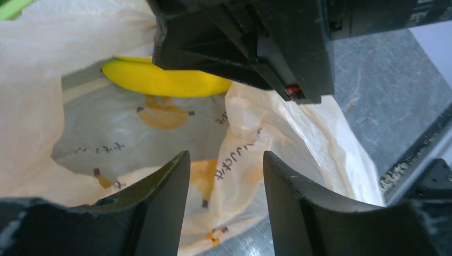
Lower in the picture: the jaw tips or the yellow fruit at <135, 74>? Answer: the jaw tips
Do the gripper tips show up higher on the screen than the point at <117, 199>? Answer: yes
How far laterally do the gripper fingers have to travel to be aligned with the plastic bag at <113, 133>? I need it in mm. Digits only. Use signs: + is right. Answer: -122
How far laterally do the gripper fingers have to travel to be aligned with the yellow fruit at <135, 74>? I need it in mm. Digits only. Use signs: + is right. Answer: -93
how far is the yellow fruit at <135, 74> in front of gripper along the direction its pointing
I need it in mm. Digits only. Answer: 111
